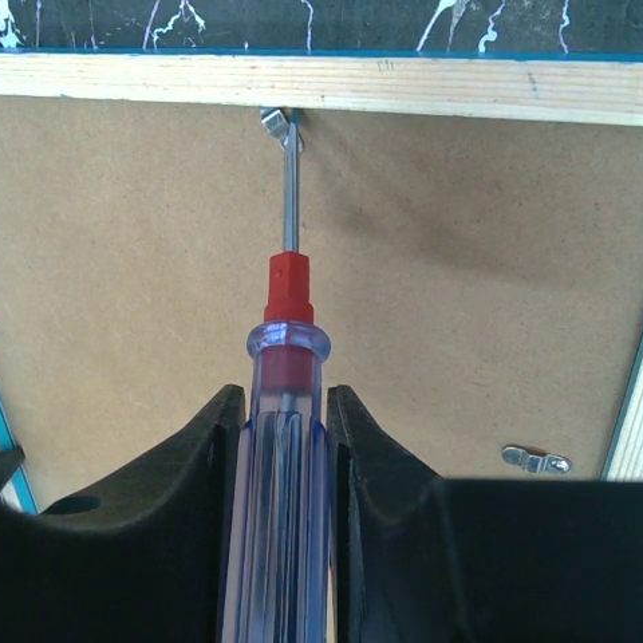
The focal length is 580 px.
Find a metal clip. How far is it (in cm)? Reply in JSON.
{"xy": [536, 461], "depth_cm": 20.5}
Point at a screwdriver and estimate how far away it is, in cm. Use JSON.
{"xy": [279, 552], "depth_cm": 11.4}
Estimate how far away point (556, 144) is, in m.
0.159
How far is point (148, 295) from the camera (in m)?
0.246
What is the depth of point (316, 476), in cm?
12.6
